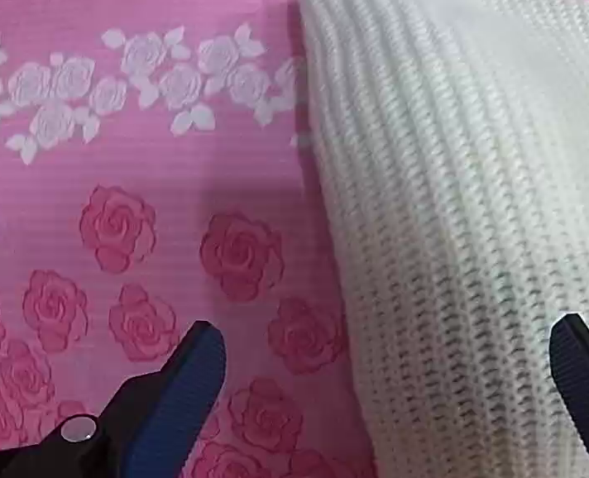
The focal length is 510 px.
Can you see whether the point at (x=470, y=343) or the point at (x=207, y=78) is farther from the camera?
point at (x=207, y=78)

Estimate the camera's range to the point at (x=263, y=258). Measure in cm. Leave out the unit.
22.6

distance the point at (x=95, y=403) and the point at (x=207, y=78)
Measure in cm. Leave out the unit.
16.2

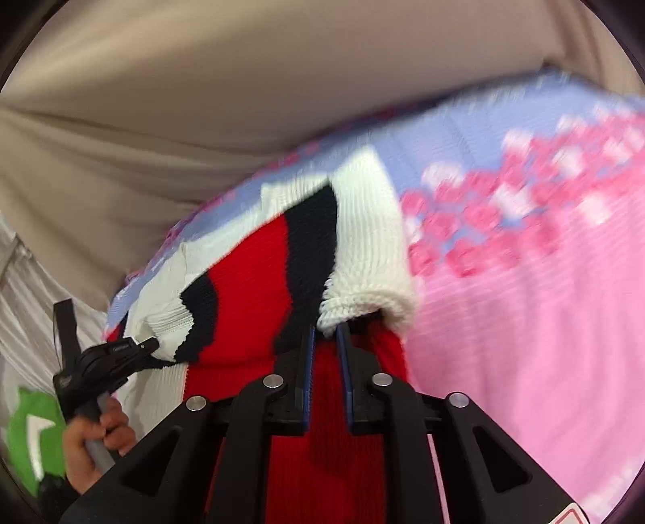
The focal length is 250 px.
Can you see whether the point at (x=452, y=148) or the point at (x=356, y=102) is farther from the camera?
point at (x=356, y=102)

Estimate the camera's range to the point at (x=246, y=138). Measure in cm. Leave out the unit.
38.1

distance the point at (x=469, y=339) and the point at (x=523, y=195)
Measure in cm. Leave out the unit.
11.9

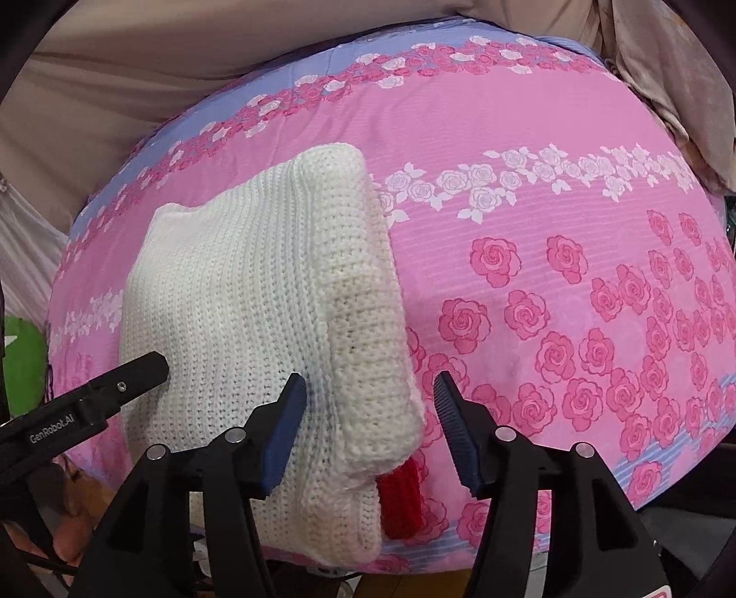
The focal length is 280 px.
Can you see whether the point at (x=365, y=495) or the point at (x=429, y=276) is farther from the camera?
point at (x=429, y=276)

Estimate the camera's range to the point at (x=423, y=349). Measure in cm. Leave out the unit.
17.5

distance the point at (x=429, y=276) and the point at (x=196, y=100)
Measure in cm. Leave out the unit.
75.8

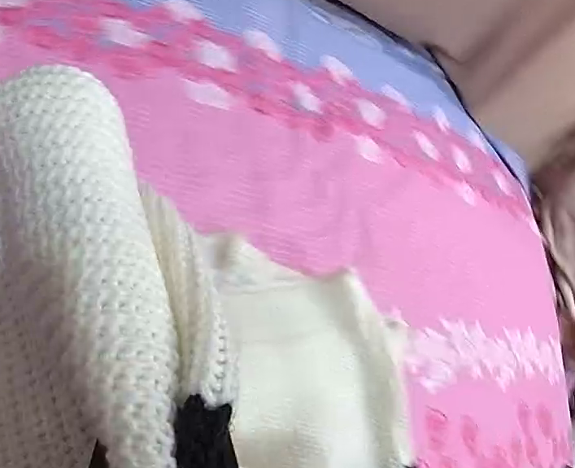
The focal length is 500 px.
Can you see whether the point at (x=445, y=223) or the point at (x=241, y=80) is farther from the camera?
point at (x=445, y=223)

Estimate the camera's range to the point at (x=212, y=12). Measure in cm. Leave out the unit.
48.2

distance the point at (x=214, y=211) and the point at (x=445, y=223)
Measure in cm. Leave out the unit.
31.9

